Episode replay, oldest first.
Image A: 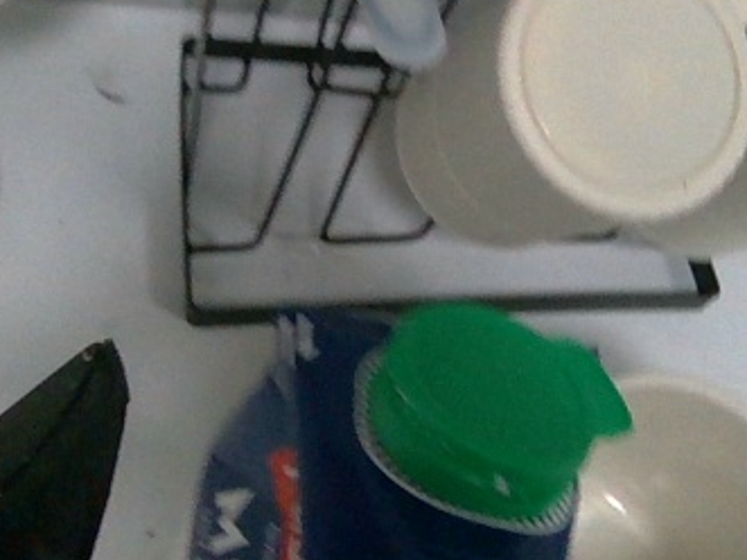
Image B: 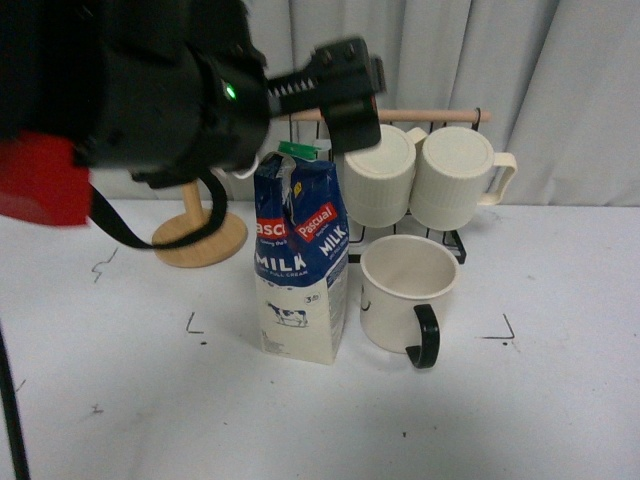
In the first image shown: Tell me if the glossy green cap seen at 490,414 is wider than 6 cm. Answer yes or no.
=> No.
